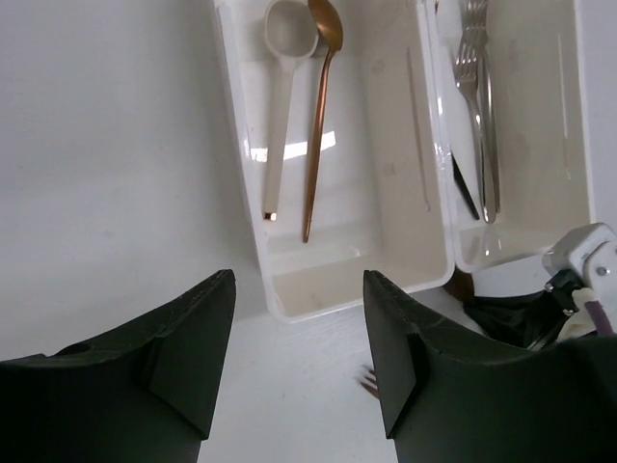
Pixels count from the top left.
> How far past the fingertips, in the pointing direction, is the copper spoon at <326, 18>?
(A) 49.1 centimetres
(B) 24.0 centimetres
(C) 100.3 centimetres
(B)
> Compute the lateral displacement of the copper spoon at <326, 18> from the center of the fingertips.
Right: 1.9 centimetres
